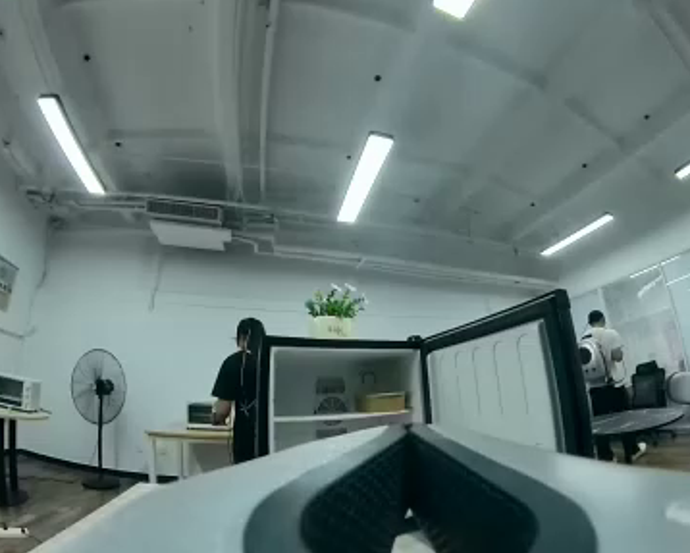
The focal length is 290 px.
In terms of distance from the camera, does the surface at (278, 70) exceed the surface at (197, 49)? Answer yes or no.
yes
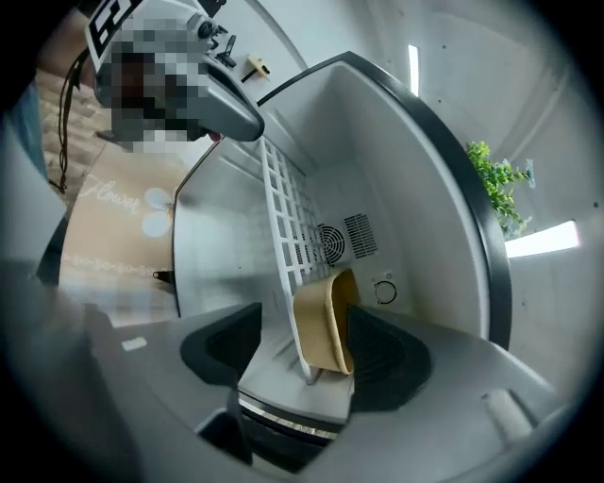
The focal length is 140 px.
In terms of distance from the camera, does the surface at (235, 190) exceed the surface at (254, 271)? Answer yes or no.
no
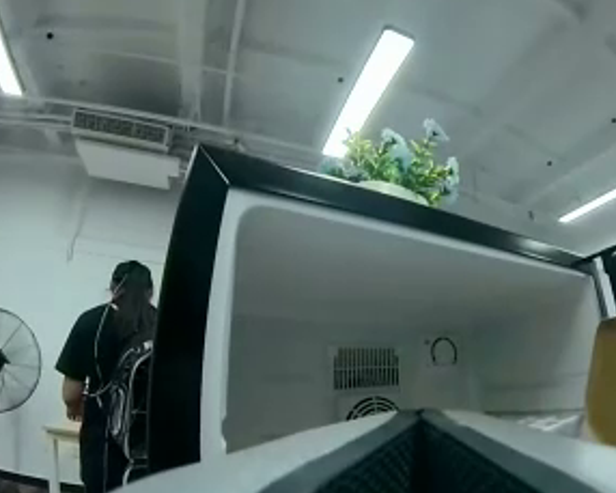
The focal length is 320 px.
In terms of distance from the camera, does the surface at (343, 57) exceed the surface at (210, 123)? Answer yes or no.
no
